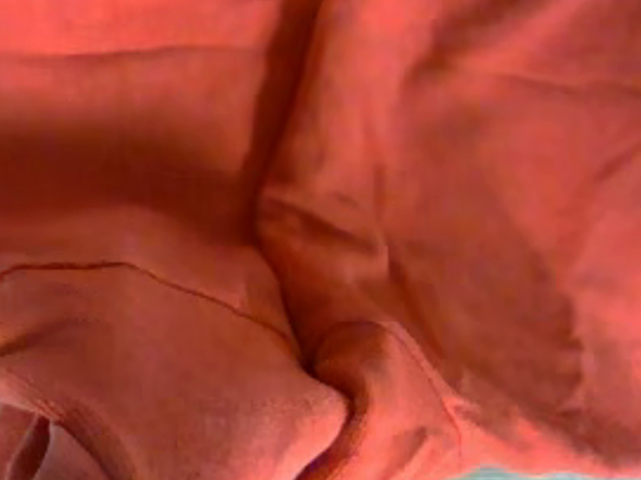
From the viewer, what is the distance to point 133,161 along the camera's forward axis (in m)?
0.21

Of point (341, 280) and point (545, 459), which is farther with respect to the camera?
point (545, 459)

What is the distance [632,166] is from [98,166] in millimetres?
175

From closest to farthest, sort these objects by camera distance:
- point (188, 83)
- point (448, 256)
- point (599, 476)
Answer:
point (188, 83)
point (448, 256)
point (599, 476)

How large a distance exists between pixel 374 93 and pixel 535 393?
11.3 centimetres

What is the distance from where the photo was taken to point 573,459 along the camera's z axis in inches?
10.75

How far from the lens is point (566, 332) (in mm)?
272

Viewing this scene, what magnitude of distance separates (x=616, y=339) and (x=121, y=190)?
0.17 m

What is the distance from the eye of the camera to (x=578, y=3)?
256 millimetres

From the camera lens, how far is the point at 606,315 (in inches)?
10.88

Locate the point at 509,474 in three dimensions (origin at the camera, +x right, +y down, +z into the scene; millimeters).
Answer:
(64, 82, 278)

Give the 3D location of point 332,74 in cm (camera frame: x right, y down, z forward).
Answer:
(0.2, -4.7, 22.7)

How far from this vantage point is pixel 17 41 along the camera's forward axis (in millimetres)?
195

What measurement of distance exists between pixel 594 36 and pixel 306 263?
0.12 meters

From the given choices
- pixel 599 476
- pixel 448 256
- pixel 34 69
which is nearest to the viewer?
pixel 34 69

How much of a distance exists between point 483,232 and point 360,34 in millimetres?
75

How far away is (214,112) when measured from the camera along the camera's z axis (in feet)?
0.73

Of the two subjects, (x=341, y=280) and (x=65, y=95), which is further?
(x=341, y=280)

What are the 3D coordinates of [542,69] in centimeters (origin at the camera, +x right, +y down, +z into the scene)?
(6.7, -5.2, 25.8)

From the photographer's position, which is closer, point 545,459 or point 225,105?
point 225,105

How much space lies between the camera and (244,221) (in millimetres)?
227

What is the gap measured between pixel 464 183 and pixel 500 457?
0.09 m

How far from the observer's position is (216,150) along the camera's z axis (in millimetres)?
224
